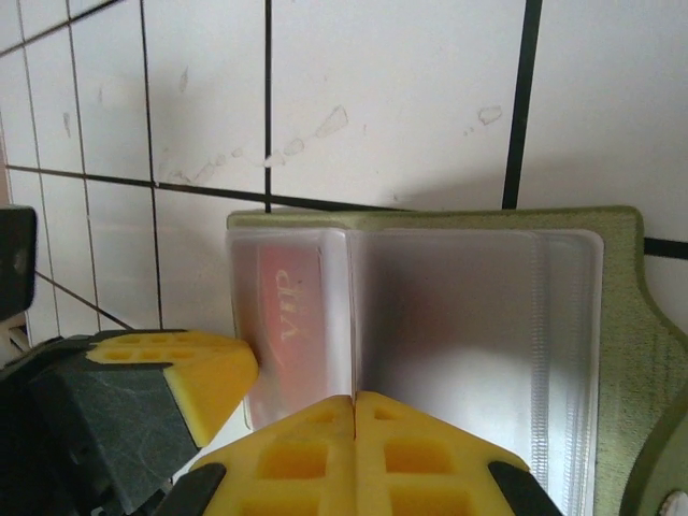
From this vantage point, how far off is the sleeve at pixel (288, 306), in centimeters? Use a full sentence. From the viewpoint of this photo, the sleeve at pixel (288, 306) is 17 cm away.
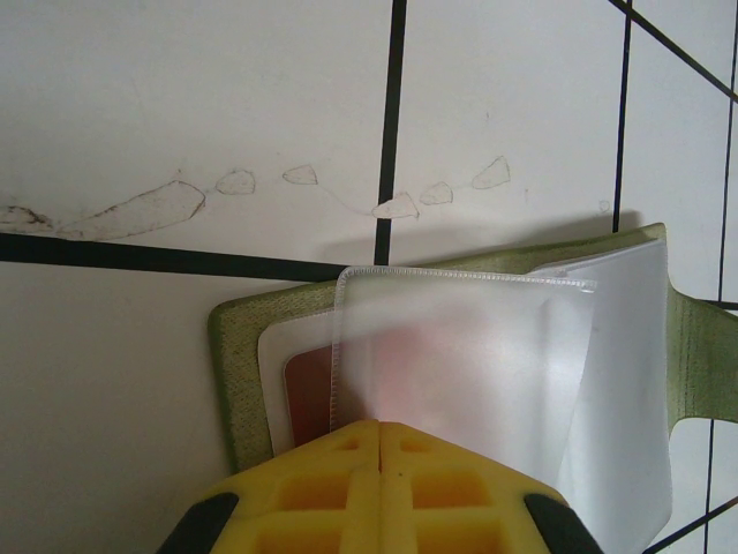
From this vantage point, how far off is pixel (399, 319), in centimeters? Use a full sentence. From the viewpoint of this photo, pixel (399, 319) is 10 cm away.
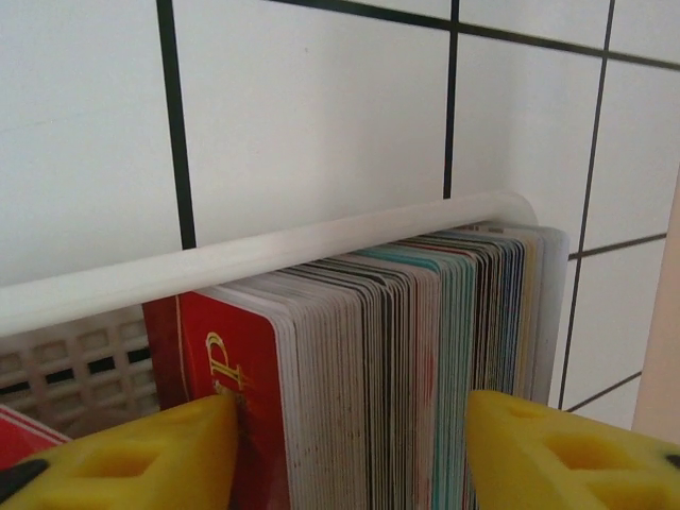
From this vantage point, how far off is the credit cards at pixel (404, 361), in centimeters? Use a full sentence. From the viewpoint of this photo, the credit cards at pixel (404, 361) is 9 cm away.
